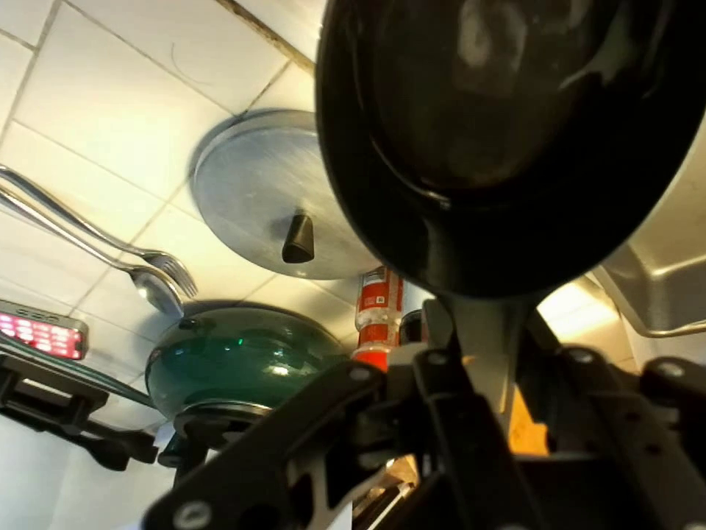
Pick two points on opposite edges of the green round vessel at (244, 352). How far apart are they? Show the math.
True size ≈ 10.0 cm
Edge pixels: (241, 307), (249, 411)
Size in pixels = √((249 − 241)² + (411 − 307)²) = 104 px
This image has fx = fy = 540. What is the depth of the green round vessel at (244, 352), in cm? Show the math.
Depth = focal length × true size ÷ size in pixels = 540 × 10.0 ÷ 104 = 51.9 cm
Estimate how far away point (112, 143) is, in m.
0.38
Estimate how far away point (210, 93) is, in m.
0.34
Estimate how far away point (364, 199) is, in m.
0.14
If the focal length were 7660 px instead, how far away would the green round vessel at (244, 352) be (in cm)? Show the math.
Depth = focal length × true size ÷ size in pixels = 7660 × 10.0 ÷ 104 = 736.5 cm
